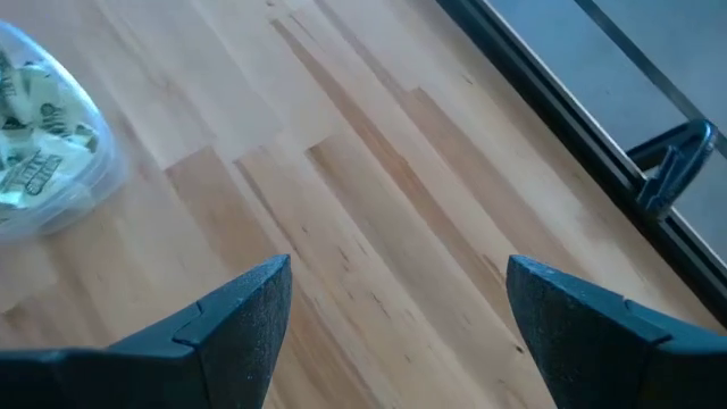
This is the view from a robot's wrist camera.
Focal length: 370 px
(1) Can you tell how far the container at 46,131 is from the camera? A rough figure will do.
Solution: Around 0.22 m
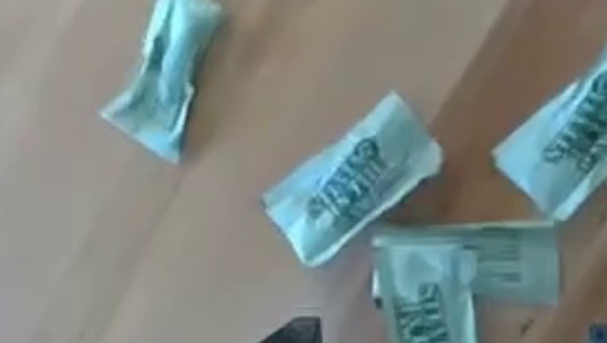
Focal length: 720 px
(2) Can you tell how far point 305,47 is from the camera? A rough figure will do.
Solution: Around 0.25 m
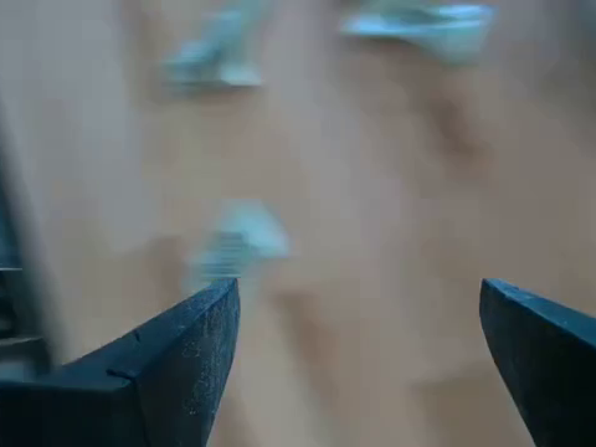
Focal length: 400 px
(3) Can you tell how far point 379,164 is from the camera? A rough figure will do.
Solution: Around 0.19 m
